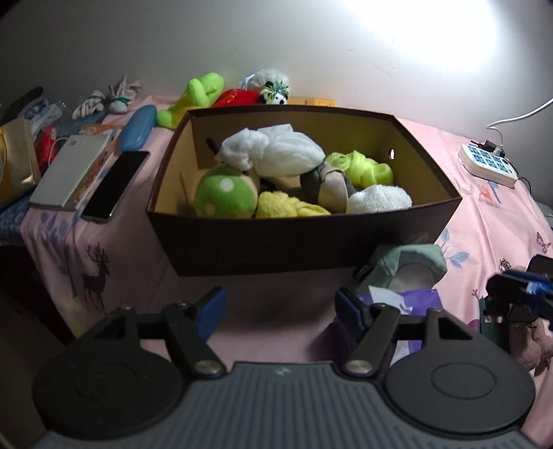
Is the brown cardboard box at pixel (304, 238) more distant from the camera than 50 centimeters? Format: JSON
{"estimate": false}

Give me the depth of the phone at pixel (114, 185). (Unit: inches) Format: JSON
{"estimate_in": 15.1}

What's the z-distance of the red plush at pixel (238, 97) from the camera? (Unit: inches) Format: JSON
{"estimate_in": 20.0}

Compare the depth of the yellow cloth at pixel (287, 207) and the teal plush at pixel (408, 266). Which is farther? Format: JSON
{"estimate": "yellow cloth"}

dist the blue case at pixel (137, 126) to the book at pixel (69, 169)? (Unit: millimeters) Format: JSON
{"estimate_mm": 187}

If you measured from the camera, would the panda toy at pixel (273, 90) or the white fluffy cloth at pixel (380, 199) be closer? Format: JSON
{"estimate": "white fluffy cloth"}

